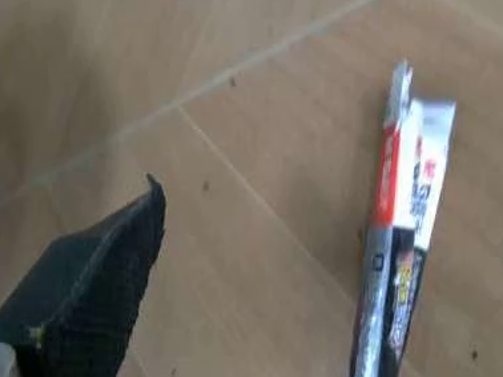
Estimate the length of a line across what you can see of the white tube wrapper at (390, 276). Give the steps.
True size ≈ 3.2 cm
Opposite edges: (362, 272), (421, 282)
Size in pixels = sqrt((421 - 362)^2 + (282 - 272)^2) = 60 px
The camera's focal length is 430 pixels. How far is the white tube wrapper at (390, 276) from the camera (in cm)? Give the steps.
Distance from the camera = focal length * true size / size in pixels = 430 * 3.2 / 60 = 22.9 cm
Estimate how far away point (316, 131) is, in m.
0.286
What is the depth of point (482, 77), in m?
0.236
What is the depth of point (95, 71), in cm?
41.3
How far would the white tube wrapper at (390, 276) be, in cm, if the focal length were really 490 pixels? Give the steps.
Distance from the camera = focal length * true size / size in pixels = 490 * 3.2 / 60 = 26.1 cm
